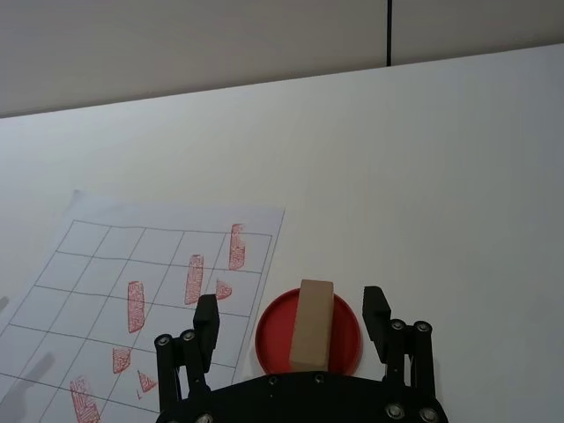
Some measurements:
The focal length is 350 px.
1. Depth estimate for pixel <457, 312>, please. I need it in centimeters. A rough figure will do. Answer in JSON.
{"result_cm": 21}
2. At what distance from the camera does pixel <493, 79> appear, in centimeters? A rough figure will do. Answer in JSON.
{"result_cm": 32}
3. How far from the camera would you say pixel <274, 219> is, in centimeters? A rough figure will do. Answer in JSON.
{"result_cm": 28}
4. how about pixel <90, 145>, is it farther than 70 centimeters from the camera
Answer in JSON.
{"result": false}
